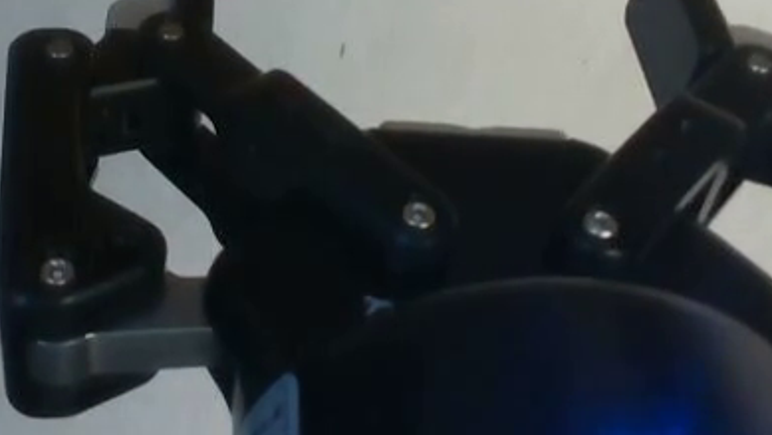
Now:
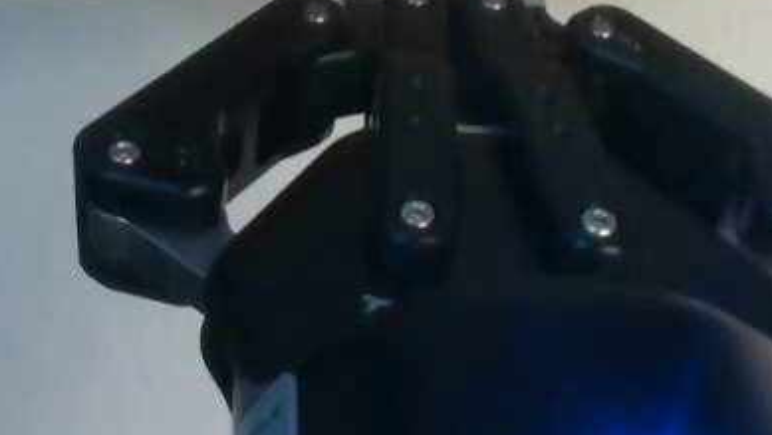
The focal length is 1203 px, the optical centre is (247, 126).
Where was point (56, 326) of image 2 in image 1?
out of view
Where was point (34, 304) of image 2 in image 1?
out of view
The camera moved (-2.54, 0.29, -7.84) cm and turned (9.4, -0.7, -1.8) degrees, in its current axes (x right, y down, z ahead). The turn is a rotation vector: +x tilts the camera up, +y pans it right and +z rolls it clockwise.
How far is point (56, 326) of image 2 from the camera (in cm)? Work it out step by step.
Match in image 1: out of view, so can't triangulate
Depth ≈ 51.7 cm
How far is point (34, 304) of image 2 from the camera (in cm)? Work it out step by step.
Match in image 1: out of view, so can't triangulate
Depth ≈ 51.4 cm
